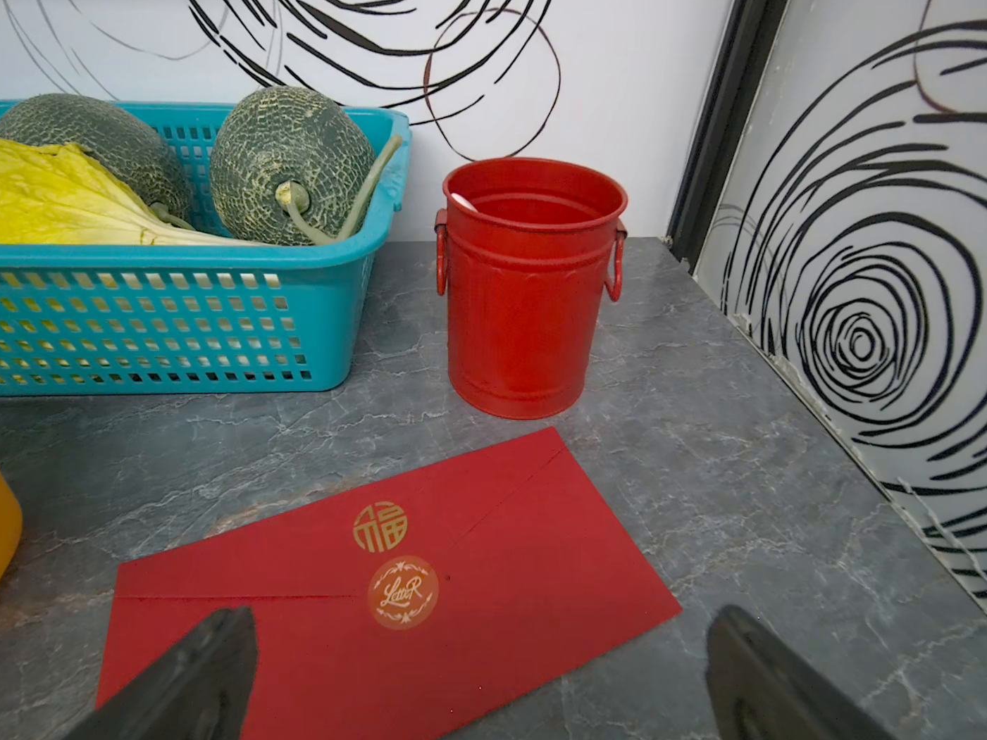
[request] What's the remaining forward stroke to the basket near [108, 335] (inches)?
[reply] ~6.4 in
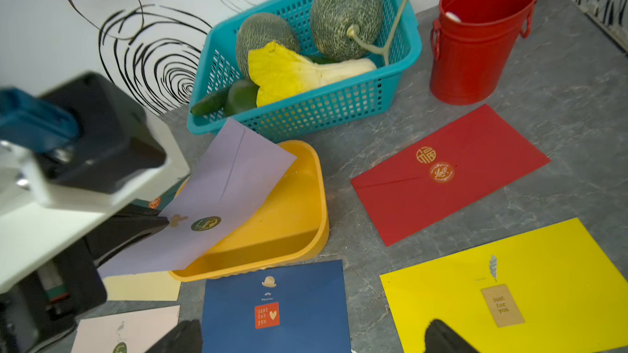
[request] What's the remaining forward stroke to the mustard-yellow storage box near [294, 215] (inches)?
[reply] ~10.1 in
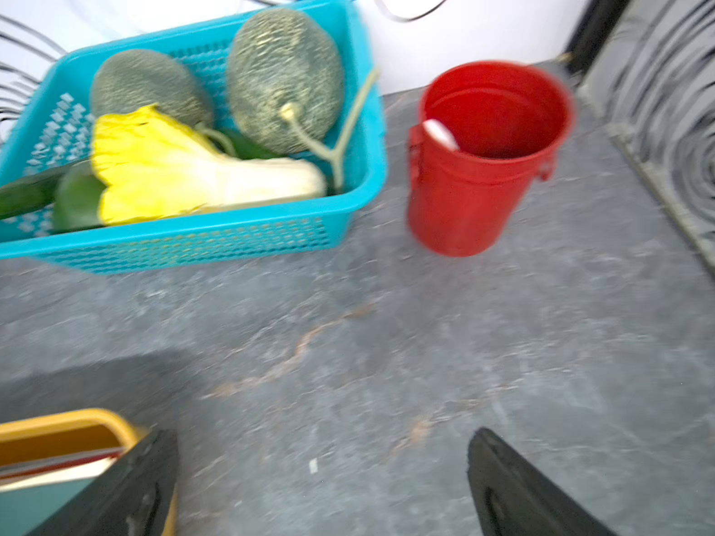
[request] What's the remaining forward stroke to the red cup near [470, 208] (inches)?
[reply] ~6.6 in
